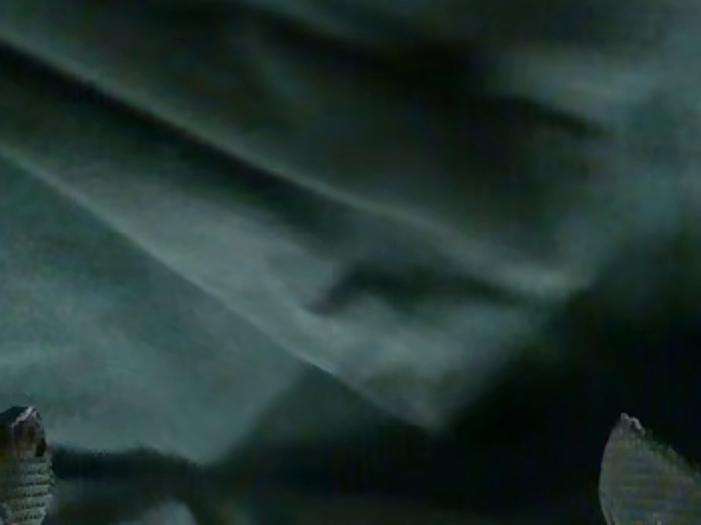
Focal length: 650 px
gap fingertips the black garment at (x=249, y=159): 6 centimeters.
